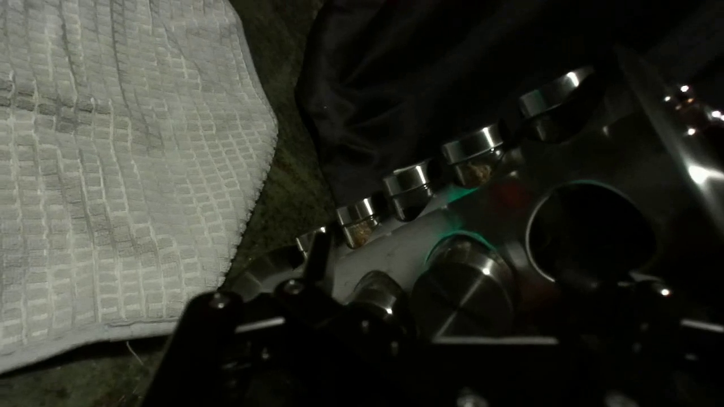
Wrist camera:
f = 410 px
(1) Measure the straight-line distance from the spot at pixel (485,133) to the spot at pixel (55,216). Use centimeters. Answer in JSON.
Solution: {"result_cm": 30.3}
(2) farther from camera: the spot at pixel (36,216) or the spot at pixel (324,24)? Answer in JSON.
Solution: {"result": "spot at pixel (324,24)"}
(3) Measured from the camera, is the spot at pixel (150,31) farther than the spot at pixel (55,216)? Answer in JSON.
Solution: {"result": true}
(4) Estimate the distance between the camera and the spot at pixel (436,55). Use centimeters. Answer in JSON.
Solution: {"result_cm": 59.3}
